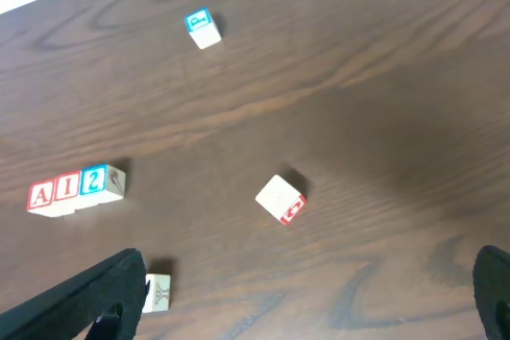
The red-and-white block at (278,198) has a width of 1.6 inches.
